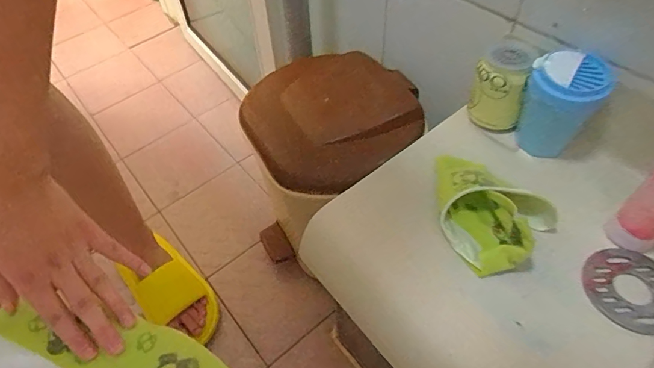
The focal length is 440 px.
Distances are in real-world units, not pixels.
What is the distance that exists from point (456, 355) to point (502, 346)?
0.04 meters

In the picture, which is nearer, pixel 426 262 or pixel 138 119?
pixel 426 262

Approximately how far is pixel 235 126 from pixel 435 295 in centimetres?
77.9

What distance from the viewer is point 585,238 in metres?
0.46

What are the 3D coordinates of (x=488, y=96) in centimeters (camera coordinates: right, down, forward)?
(18.7, -10.3, 52.2)

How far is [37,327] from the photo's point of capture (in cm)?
37.8

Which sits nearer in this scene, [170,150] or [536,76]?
[536,76]

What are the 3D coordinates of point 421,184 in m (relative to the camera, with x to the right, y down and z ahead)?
(0.103, 0.000, 0.495)

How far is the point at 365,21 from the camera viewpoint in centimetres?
72.1

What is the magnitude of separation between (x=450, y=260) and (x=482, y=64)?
23.2 centimetres

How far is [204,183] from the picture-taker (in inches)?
39.50

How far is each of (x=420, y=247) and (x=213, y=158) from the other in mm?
710

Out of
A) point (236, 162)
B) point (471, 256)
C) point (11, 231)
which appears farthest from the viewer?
point (236, 162)

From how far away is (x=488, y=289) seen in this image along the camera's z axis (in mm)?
430

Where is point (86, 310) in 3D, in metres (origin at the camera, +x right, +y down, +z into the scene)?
(-0.201, 0.105, 0.365)

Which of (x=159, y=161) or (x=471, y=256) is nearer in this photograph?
(x=471, y=256)

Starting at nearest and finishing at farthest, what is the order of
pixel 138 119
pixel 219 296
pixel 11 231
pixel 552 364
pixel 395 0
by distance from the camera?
pixel 11 231
pixel 552 364
pixel 395 0
pixel 219 296
pixel 138 119

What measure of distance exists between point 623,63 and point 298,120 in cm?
38.0

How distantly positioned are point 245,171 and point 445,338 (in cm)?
68.3

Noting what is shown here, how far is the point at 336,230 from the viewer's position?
0.50m

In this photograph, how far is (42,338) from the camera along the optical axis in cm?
37.8

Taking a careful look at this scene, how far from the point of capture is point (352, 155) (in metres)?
0.60

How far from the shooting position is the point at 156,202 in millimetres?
977
